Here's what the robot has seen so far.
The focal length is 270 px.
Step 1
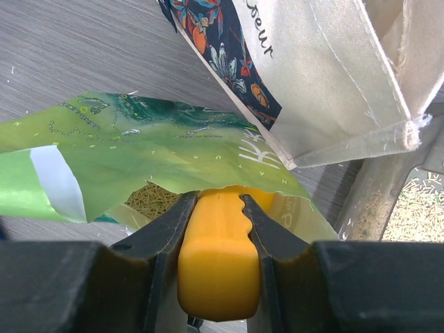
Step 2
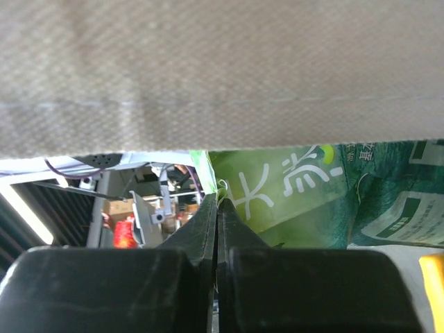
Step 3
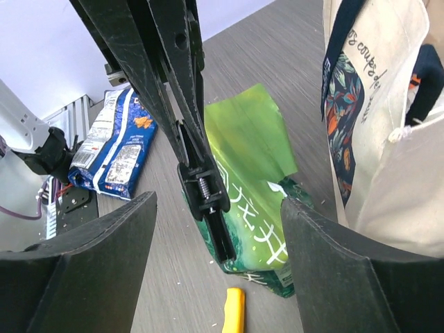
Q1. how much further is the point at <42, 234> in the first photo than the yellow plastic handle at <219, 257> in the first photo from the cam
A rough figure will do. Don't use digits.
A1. Three hundred fourteen millimetres

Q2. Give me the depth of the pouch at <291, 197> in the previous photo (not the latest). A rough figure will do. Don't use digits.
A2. One hundred twenty-nine millimetres

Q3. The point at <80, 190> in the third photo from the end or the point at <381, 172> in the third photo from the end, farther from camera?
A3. The point at <381, 172> in the third photo from the end

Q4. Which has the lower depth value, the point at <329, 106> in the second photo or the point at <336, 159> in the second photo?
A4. The point at <329, 106> in the second photo

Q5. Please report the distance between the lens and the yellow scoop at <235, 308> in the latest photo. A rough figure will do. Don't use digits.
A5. Three hundred sixty millimetres

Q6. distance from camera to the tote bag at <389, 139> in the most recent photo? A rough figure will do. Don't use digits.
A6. One hundred sixty millimetres

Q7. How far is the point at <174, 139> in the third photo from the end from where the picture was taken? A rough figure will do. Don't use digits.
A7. One hundred eighty-seven millimetres

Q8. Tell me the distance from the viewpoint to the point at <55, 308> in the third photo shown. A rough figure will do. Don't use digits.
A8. Sixty-two millimetres

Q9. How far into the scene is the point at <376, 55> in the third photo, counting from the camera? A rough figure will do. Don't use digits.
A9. Two hundred ninety-eight millimetres

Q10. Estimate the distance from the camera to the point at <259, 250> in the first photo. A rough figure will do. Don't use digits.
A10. Seventy-six millimetres

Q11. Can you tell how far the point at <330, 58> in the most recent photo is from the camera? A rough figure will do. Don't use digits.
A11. Three hundred eighty-eight millimetres

